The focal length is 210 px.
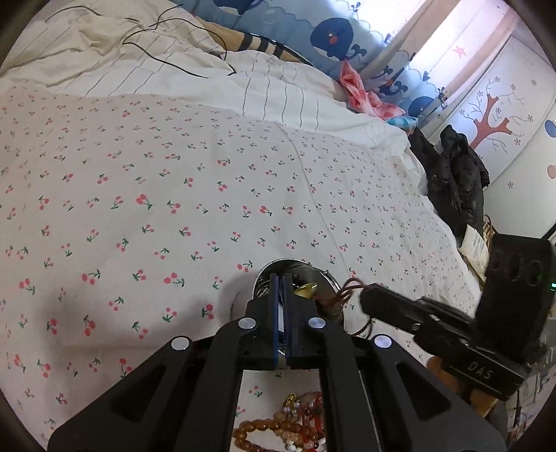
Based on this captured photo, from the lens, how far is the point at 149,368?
1.99 inches

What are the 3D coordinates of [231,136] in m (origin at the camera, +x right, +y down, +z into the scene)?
(-0.075, -0.148, 0.327)

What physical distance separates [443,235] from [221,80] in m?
0.827

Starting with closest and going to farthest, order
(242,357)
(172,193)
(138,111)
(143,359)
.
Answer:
1. (242,357)
2. (143,359)
3. (172,193)
4. (138,111)

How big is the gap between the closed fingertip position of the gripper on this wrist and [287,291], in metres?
0.027

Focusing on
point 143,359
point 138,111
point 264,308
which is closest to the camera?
point 264,308

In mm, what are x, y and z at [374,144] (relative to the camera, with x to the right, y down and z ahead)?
(339, -287, 651)

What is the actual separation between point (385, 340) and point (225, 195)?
9.45 inches

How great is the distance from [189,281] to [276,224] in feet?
0.456

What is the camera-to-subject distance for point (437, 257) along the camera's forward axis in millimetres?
473

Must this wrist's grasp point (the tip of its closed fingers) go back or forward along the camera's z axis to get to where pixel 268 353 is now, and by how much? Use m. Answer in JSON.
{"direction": "back", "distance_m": 0.066}

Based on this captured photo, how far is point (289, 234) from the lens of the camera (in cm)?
28.1

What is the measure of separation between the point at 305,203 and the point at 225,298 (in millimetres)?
193

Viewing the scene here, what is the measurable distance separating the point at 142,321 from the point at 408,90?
4.767 feet

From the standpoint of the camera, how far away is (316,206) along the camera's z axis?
1.104 ft

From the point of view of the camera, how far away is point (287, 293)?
0.103 metres

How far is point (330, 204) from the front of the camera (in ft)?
1.174

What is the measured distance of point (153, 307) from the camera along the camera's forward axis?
0.484 ft

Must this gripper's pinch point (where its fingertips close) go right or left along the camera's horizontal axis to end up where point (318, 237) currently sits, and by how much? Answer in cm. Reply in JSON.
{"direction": "right", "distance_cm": 5.9}

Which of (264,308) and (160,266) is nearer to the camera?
(264,308)

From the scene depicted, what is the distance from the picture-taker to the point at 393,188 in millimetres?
559

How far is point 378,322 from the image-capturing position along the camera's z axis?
0.841ft

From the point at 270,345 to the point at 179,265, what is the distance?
0.474 ft

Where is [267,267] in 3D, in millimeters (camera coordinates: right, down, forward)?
(-8, 35, 184)

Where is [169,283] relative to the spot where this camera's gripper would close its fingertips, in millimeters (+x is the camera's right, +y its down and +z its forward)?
(-94, 15, 37)

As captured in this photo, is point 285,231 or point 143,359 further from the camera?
point 285,231
